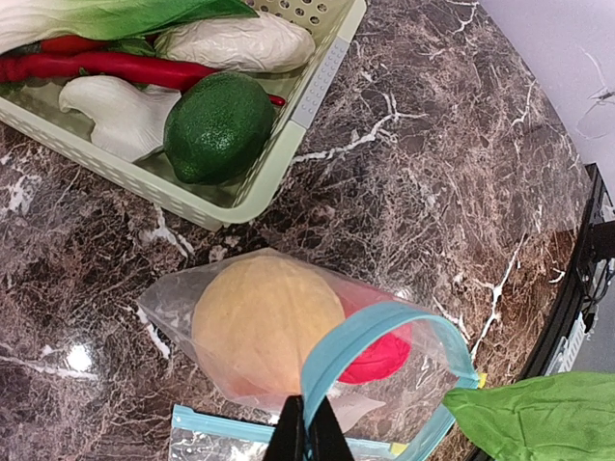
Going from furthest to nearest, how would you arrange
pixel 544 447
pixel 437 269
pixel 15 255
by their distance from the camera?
pixel 437 269, pixel 15 255, pixel 544 447

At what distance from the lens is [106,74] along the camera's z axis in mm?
180

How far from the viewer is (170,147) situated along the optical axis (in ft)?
0.573

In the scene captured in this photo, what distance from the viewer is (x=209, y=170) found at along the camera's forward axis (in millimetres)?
178

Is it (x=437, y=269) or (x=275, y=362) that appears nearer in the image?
(x=275, y=362)

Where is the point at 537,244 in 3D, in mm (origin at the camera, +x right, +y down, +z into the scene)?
(302, 18, 364)

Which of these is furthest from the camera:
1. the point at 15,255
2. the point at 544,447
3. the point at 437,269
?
the point at 437,269

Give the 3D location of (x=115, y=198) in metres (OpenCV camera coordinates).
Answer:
(-0.133, -0.023, 0.203)

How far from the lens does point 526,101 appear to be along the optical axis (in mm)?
424

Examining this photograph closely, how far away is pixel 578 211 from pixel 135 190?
2.054ft

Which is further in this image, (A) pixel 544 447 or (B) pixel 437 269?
(B) pixel 437 269

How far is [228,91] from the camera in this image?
17.6cm

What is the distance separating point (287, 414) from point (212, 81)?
6.86 inches

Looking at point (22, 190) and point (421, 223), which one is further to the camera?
point (421, 223)

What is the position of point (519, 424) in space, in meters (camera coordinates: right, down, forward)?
(0.078, 0.071, 0.089)

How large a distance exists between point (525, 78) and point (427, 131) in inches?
12.74

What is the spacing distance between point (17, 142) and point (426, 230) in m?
0.356

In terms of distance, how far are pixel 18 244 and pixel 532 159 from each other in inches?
22.92

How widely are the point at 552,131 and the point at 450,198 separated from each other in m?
0.337

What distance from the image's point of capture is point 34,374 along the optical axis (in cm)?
16.0

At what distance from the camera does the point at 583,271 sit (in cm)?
39.8

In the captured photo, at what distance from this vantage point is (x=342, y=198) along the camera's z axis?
267mm

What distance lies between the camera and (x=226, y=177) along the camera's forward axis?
189 mm
